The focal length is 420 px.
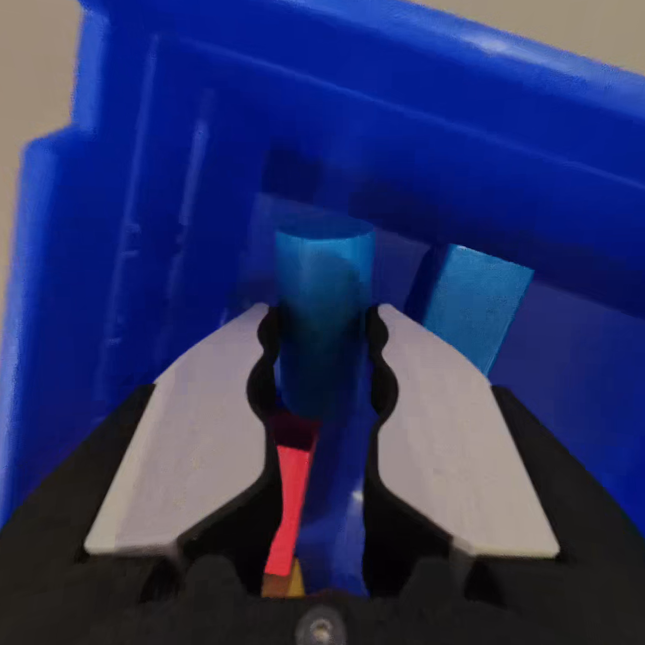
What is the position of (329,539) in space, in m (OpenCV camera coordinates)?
(0.003, 0.109, 0.203)

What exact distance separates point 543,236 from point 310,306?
3.46 inches

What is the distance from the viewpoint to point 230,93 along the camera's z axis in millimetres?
118

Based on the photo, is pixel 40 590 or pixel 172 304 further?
pixel 172 304

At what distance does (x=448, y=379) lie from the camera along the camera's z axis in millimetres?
95

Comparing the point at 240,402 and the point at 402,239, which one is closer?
the point at 240,402

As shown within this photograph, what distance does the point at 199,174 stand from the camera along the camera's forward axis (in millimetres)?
124

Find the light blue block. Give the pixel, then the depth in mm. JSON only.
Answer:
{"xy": [474, 302], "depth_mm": 139}

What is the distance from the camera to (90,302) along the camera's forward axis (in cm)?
10.0

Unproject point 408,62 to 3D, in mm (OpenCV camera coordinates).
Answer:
(15, -45, 76)

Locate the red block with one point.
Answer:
(292, 492)

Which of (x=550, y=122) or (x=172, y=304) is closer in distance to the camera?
(x=550, y=122)

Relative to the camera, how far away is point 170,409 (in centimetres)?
8.6

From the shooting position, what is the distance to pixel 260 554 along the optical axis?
7.5 cm

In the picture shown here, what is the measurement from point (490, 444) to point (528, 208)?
83 mm

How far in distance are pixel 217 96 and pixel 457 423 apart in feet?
0.342

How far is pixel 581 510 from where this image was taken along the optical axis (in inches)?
2.59

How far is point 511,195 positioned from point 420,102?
5.0 centimetres

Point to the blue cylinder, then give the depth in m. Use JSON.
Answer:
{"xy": [322, 302], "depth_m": 0.120}

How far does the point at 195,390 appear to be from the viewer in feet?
0.300
